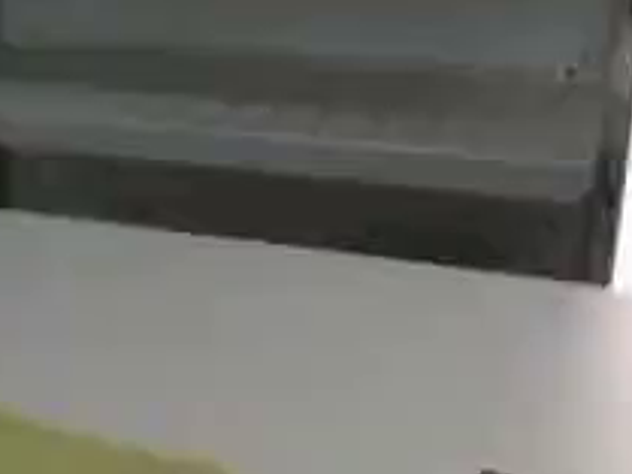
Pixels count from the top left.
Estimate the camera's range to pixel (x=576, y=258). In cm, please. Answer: 130.8 cm
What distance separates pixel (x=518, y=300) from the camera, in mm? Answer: 509 mm
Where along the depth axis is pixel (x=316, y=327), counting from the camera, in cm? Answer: 48.0 cm
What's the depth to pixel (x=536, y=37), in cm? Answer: 127.0 cm
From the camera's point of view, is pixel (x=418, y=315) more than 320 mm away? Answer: yes
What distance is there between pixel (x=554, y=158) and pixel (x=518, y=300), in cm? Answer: 49.2 cm
